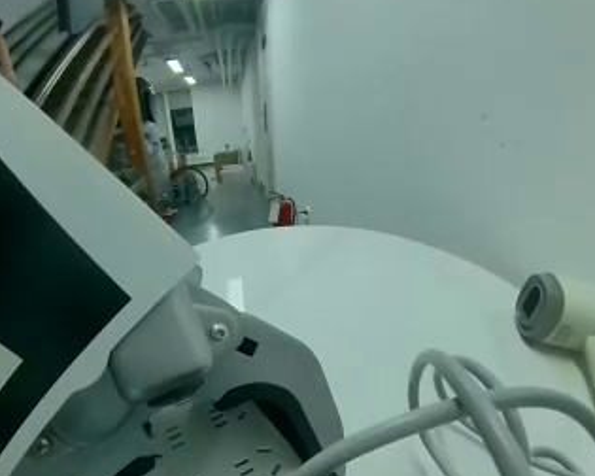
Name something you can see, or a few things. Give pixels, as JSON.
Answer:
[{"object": "grey cord", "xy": [529, 431]}, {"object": "white hair dryer", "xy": [582, 316]}]

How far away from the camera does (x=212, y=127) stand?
460.8cm

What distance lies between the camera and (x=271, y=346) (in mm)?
102

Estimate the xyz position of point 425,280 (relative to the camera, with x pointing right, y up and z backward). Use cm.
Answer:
(16.7, -4.8, -35.5)

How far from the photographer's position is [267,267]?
39.0 cm

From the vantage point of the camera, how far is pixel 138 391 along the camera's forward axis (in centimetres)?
5.3

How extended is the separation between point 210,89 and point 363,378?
16.552ft

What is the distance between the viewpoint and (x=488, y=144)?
45.1 cm

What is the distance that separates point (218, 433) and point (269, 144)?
9.718 feet

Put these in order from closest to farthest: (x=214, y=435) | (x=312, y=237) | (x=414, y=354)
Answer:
(x=214, y=435) → (x=414, y=354) → (x=312, y=237)

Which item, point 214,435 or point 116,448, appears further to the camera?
point 214,435

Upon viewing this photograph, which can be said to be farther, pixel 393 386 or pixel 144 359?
pixel 393 386

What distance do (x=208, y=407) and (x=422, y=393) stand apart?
16.5cm

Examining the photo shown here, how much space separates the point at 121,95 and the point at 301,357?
280.2 centimetres

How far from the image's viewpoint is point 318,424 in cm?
10.9

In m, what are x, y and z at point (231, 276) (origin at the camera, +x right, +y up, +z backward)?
(-0.086, -0.048, -0.367)

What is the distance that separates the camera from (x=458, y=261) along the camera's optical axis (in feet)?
1.33

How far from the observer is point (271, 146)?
111.03 inches
